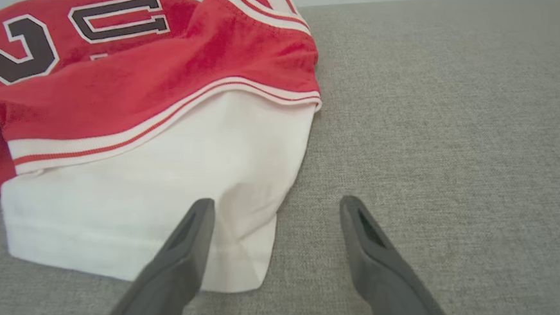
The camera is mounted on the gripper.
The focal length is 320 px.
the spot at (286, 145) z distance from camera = 159 mm
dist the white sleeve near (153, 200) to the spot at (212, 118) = 50 mm
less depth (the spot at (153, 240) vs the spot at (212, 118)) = The spot at (153, 240)
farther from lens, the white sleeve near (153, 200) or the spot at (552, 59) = The spot at (552, 59)
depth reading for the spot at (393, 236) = 126 mm
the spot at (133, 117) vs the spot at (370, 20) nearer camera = The spot at (133, 117)
